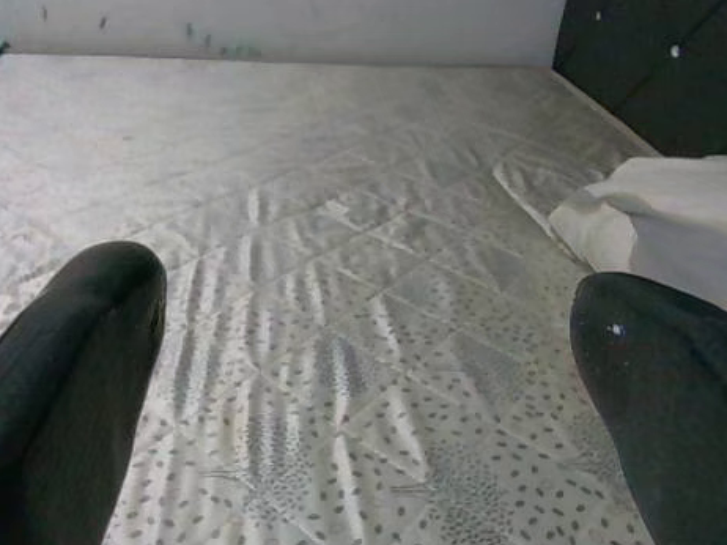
depth to point (244, 528): 18.3 inches
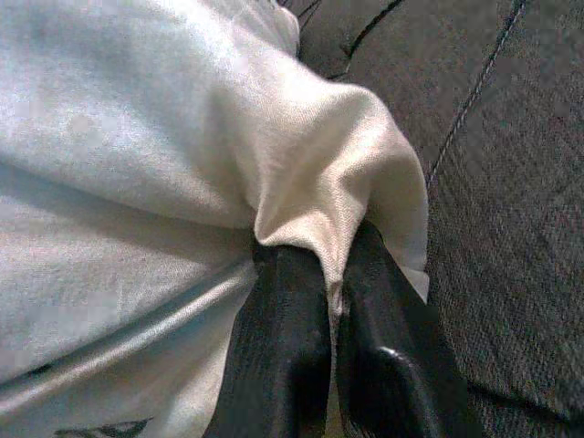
depth to point (203, 413): 3.4 inches
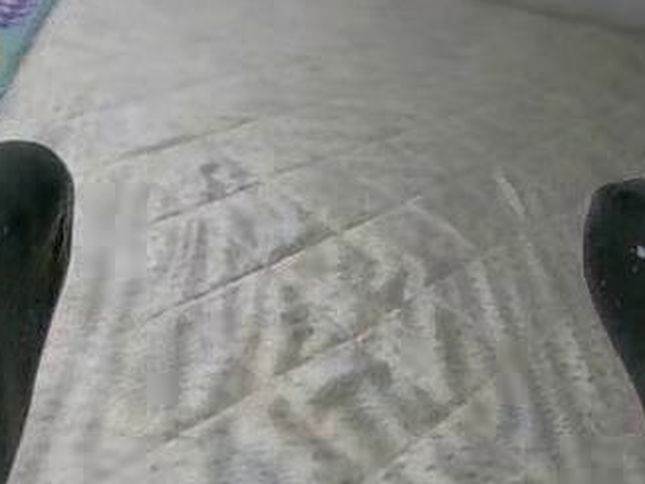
depth to point (165, 344): 22.6 inches
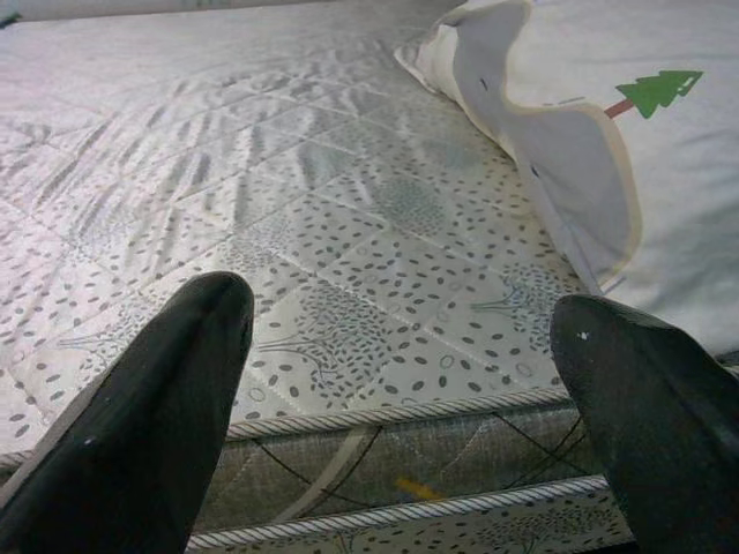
depth to point (644, 464): 2.8 inches
